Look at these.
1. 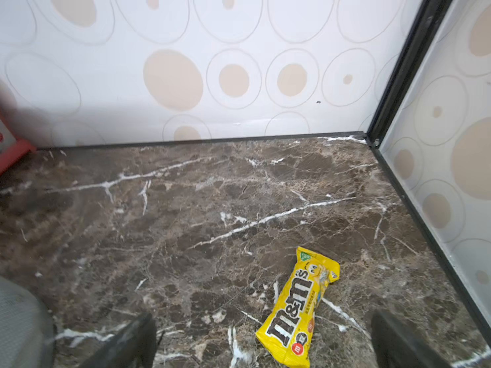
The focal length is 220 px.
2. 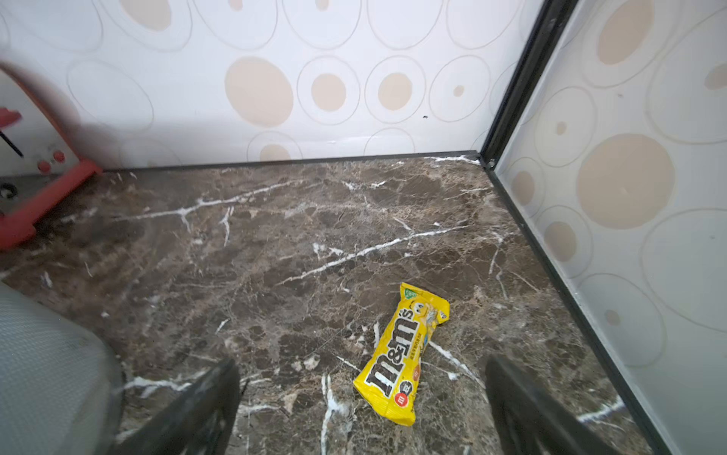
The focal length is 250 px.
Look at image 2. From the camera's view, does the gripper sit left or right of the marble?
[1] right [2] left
[1]

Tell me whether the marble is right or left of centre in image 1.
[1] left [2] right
[1]

